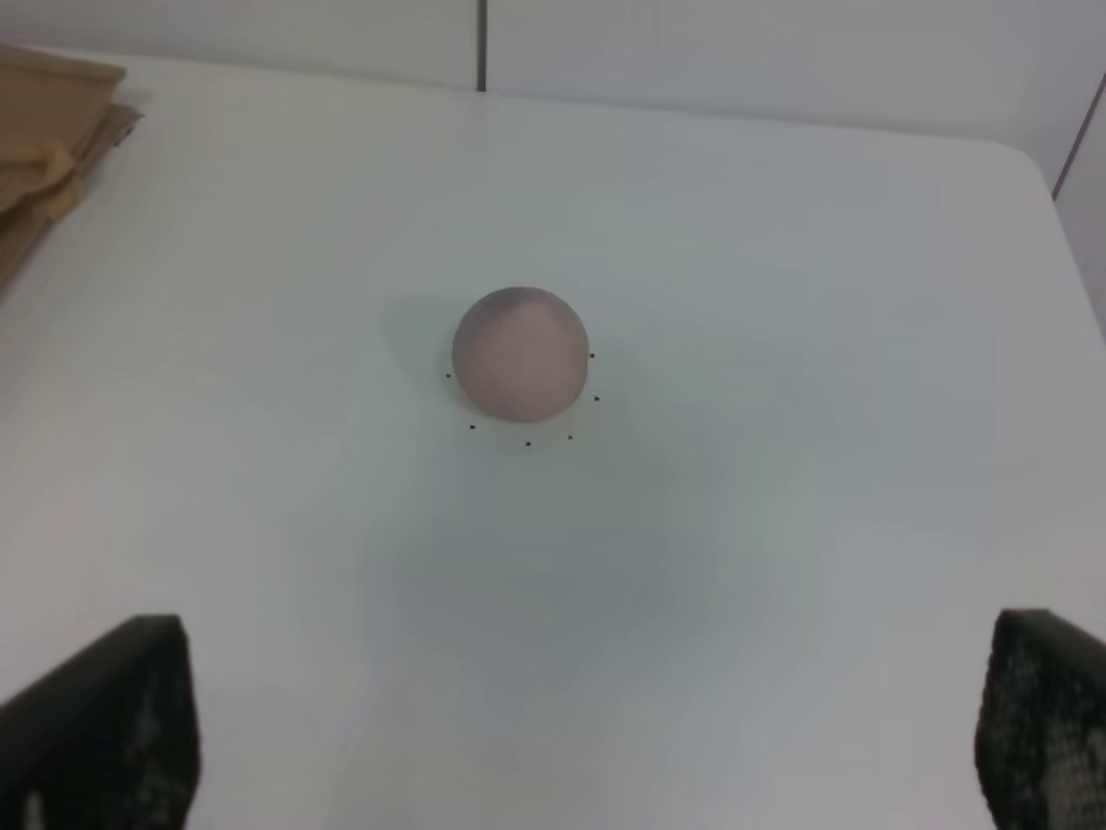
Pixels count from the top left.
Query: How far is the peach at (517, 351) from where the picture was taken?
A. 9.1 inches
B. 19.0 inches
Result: B
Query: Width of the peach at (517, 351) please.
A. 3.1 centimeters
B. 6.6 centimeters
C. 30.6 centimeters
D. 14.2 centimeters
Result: B
